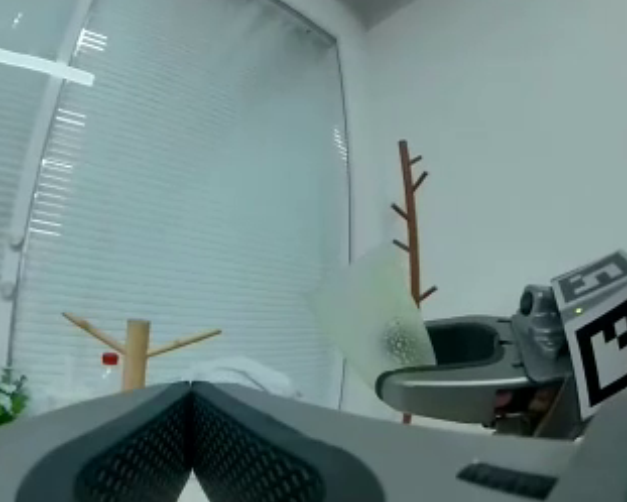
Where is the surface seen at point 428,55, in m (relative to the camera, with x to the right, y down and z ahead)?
(0.595, -0.879, 1.334)

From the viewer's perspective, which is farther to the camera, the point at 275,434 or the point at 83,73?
the point at 83,73

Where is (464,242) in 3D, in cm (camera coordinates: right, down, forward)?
(56.9, -2.4, 118.7)

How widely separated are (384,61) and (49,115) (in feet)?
5.14

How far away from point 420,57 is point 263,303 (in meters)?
1.34

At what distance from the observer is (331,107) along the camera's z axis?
1242mm

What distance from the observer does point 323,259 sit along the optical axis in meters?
1.10

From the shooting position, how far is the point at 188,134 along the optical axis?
74.0 cm

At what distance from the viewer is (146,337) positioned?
22.7cm

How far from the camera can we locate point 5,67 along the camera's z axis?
37.1 cm

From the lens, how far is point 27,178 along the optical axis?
1.389 ft

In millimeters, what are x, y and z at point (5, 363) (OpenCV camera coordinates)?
(-569, 247, 373)

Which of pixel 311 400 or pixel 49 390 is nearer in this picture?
pixel 49 390

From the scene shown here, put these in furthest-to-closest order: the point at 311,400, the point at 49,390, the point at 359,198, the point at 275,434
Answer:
the point at 359,198, the point at 311,400, the point at 49,390, the point at 275,434

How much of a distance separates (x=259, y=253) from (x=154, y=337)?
15.16 inches

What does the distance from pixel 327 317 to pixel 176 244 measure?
22.99 inches

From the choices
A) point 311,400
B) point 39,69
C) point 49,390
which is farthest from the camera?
point 311,400

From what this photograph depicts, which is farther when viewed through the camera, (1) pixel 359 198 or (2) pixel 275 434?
(1) pixel 359 198

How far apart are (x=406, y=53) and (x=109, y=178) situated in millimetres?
1502

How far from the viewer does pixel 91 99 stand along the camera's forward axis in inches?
21.24

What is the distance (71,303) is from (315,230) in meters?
0.79

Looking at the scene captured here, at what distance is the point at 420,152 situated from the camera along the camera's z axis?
132.9 centimetres

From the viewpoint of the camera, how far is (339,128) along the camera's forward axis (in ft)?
4.13
